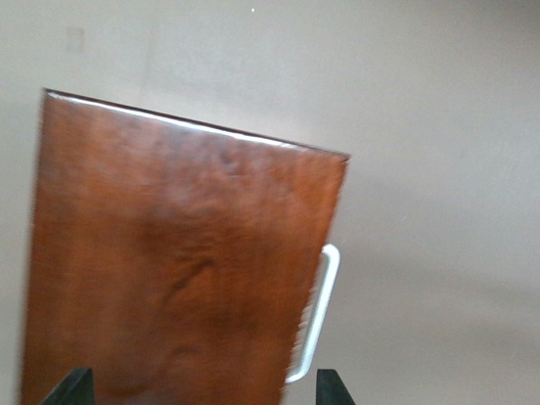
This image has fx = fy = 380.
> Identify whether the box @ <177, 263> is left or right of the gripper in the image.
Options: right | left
left
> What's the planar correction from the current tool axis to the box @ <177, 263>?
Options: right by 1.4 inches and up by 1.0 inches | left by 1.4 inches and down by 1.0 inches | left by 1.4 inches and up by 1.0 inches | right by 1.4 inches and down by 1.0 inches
left by 1.4 inches and up by 1.0 inches
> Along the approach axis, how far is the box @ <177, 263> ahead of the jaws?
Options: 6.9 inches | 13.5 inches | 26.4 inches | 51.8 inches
6.9 inches
